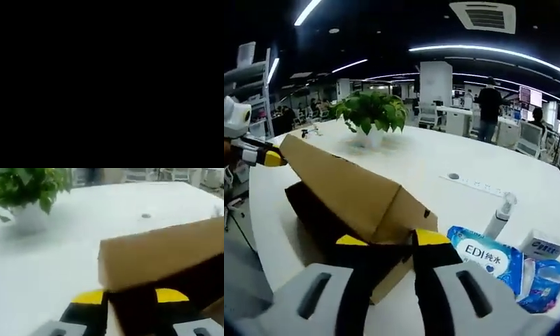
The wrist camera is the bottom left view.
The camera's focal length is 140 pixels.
Input: what depth is the potted plant at pixel column 25, row 190 at
Output: roughly 36.0 cm
Input: what depth is the point at column 199, row 179 at
Output: roughly 310.9 cm
Input: what depth is the point at column 212, row 177 at
Output: roughly 327.3 cm
Input: what depth is the point at column 45, row 231 at
Output: roughly 51.3 cm
Input: what depth is the point at column 40, row 306 at
Output: roughly 27.7 cm
Input: what depth is the point at column 81, row 277 at
Output: roughly 34.4 cm
Input: Can you tell if the point at column 218, row 307 is closer to the camera than the point at column 89, row 172?
Output: yes
